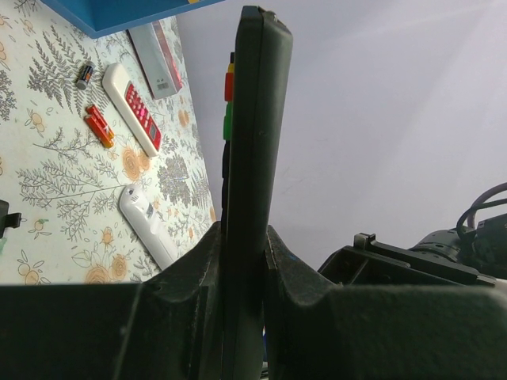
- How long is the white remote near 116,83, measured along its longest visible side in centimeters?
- Approx. 13.3cm.
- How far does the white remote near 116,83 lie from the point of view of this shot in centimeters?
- Approx. 38.4cm.
